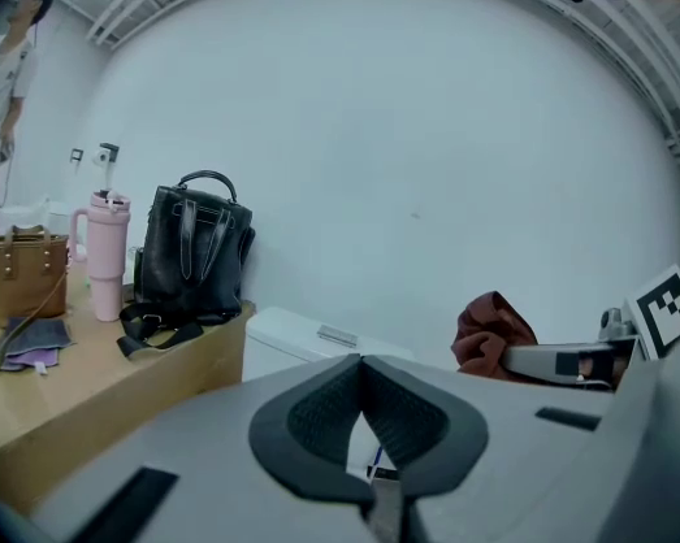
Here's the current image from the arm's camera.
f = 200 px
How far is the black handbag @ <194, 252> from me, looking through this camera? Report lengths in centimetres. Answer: 37.3 centimetres.
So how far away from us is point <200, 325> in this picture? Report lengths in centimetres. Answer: 40.4 centimetres.
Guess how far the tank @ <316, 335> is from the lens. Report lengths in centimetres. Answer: 39.9 centimetres.
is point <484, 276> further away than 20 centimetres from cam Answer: Yes.
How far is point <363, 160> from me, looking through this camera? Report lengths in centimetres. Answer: 50.5 centimetres.
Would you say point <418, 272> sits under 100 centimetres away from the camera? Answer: Yes.
